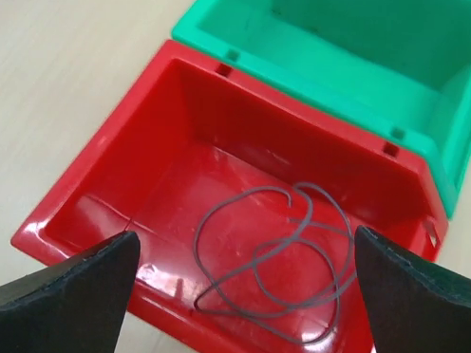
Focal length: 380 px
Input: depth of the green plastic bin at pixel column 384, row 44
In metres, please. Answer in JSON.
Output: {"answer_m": 0.266}
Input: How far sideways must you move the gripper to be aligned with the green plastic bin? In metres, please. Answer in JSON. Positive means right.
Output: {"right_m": 0.096}
